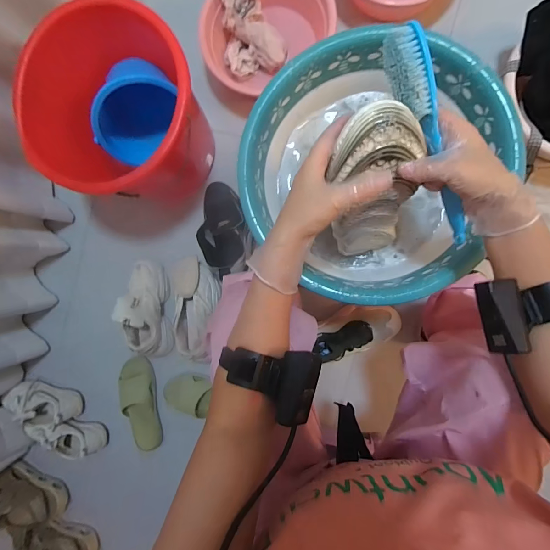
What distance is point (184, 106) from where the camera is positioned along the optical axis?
1.843ft

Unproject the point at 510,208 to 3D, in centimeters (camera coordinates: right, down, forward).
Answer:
(22.7, -6.4, 31.3)

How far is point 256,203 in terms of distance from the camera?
47.5 cm

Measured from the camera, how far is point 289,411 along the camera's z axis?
0.308 metres

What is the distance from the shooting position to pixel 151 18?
56.1cm

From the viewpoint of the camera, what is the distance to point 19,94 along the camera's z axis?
56.1cm

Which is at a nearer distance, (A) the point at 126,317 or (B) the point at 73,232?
(A) the point at 126,317

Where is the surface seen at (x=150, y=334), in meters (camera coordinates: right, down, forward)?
(-0.305, 0.147, 0.796)

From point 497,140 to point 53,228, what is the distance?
999 millimetres

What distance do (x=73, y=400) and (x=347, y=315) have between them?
0.751 metres

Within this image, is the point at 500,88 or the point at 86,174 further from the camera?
the point at 86,174

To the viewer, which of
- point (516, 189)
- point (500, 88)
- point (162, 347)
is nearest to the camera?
point (516, 189)

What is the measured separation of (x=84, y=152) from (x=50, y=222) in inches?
12.05

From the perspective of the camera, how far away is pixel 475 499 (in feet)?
0.776

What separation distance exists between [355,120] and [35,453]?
3.783ft

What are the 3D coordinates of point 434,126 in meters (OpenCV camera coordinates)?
(0.167, -0.155, 0.339)

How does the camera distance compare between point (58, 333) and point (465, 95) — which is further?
point (58, 333)

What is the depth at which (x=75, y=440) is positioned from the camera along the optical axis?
2.800ft

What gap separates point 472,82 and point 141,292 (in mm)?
742

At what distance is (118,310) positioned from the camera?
0.745 meters

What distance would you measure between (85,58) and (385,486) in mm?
848

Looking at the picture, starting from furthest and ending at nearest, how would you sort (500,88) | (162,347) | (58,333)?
1. (58,333)
2. (162,347)
3. (500,88)

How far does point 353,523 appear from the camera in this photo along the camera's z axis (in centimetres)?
23.8
